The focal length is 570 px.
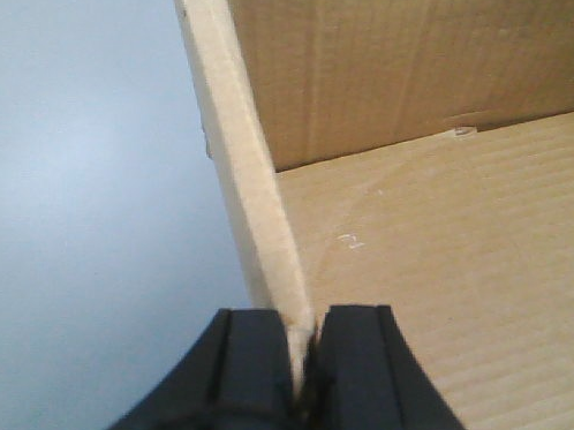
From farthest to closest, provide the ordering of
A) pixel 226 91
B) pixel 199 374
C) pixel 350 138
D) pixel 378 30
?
1. pixel 350 138
2. pixel 378 30
3. pixel 226 91
4. pixel 199 374

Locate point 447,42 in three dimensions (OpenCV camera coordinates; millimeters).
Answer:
(86, -93, 301)

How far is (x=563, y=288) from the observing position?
318 mm

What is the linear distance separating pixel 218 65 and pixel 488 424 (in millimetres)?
242

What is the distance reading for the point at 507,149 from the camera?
0.36m

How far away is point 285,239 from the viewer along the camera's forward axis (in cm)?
11.2

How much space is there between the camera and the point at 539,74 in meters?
0.34

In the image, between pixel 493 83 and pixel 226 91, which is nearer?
pixel 226 91

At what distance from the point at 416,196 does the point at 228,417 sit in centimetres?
28.6

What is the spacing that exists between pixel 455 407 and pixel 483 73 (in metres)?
0.18

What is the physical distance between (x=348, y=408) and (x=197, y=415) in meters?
0.02

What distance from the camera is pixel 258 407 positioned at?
0.08 meters

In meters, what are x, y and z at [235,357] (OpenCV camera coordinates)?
(-0.008, 0.023, 0.093)

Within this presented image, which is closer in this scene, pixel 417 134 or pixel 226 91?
pixel 226 91

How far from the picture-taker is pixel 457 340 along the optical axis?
12.00 inches

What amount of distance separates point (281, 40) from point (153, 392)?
0.707 feet

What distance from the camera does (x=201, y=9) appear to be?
131mm

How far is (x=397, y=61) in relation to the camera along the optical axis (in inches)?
11.97

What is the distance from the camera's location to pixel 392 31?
11.17 inches

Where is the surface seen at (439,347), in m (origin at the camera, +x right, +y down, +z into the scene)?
(0.081, 0.070, 0.305)

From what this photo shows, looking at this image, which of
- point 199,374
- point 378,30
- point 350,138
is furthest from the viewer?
point 350,138

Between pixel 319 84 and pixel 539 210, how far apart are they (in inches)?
6.02

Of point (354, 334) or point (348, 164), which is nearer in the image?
point (354, 334)
